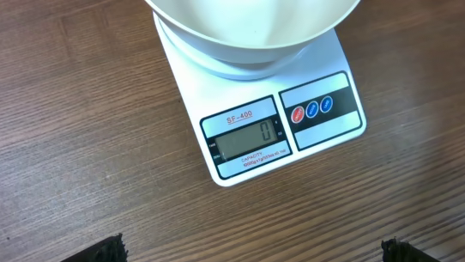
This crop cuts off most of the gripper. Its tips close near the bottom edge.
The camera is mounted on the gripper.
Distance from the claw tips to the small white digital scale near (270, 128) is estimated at 16.0 cm.
